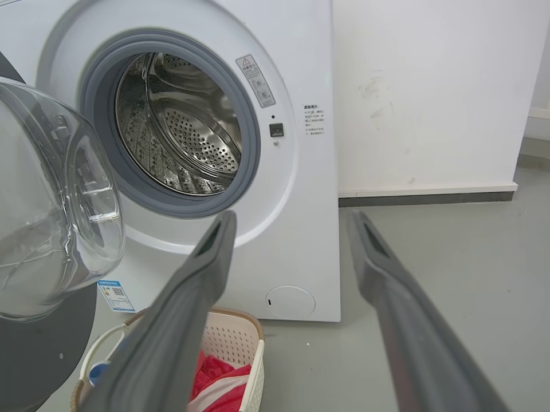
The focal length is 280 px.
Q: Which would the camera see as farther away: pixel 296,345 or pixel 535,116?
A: pixel 535,116
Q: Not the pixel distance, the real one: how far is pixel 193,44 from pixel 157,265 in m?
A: approx. 0.466 m
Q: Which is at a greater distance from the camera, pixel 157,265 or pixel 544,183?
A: pixel 544,183
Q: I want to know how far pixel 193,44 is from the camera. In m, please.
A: approx. 0.430 m
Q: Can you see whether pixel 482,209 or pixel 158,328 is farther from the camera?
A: pixel 482,209
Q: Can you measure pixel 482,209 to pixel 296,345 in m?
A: approx. 0.861 m
